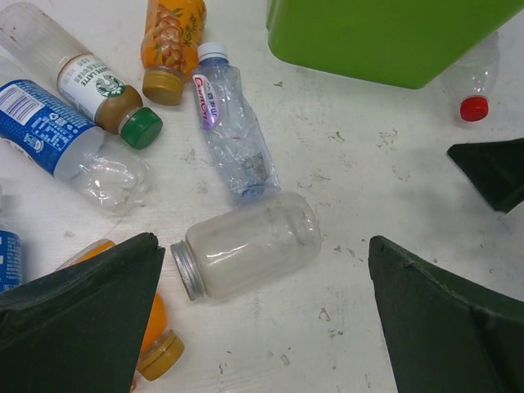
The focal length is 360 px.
- What's the z-distance of the crushed orange-labelled bottle at (162, 350) from the camera? (in meters) Format: JSON
- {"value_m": 0.288}
- Given the gripper's current pointing direction, how far ahead of the fingertips is the blue label at (27, 115)? (in meters) Format: JSON
- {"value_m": 0.162}
- How much left-right adjustment before the fingers are lined up with the blue label at (27, 115)? (in meters) Format: JSON Positive means left.
- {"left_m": 0.208}
- How far must I push the gripper forward so the fingertips line up with the red cap? (in meters) Format: JSON
- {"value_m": 0.294}
